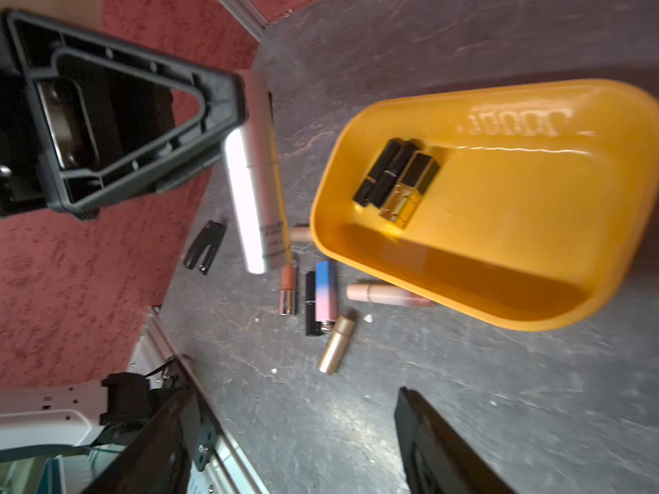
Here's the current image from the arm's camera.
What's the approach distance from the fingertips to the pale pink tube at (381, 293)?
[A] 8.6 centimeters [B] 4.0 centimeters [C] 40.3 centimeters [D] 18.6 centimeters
[D] 18.6 centimeters
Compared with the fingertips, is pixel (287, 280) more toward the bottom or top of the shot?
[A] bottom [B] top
[B] top
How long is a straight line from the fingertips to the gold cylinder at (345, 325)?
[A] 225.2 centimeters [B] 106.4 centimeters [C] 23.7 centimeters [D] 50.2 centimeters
[C] 23.7 centimeters
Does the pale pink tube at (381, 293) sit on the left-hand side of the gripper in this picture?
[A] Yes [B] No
[B] No
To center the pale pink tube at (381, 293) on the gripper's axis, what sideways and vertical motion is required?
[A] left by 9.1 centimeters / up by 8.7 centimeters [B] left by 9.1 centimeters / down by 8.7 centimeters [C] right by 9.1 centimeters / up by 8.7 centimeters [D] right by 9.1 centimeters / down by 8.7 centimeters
[D] right by 9.1 centimeters / down by 8.7 centimeters
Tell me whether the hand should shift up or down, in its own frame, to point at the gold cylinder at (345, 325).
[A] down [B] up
[A] down
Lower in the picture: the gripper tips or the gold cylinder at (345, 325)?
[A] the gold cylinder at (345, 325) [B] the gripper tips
[B] the gripper tips
